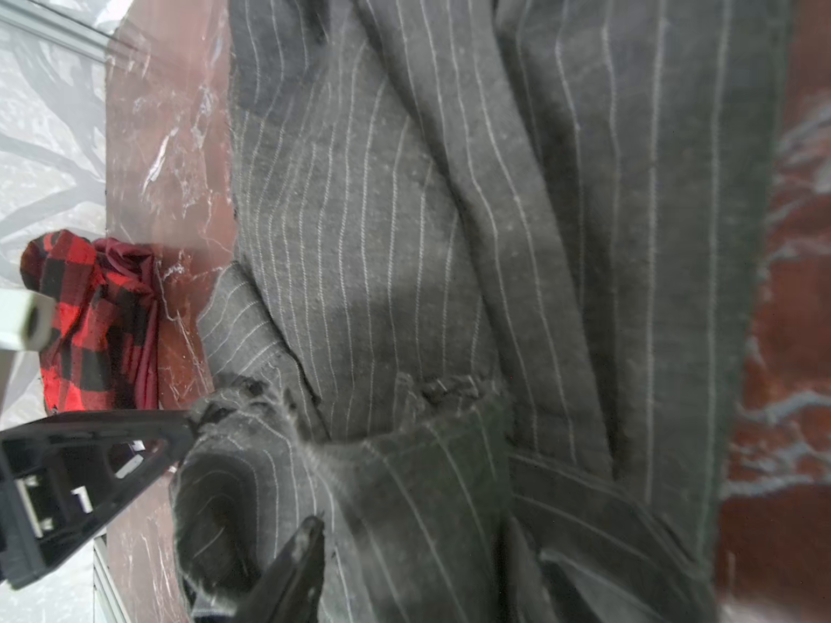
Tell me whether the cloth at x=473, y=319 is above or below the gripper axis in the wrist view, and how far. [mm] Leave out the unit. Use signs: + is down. -38
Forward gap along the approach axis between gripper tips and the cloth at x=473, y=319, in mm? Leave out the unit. 40
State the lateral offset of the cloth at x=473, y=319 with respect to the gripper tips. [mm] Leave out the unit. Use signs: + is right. +22
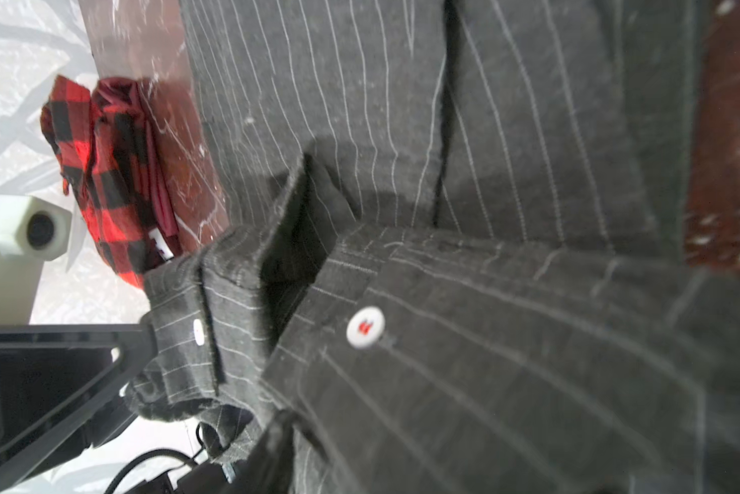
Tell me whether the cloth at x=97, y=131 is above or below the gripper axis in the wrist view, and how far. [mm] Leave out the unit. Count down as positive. -15
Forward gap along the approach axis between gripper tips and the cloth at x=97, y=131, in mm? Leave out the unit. 303
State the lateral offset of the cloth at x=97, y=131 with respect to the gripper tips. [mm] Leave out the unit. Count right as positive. -269
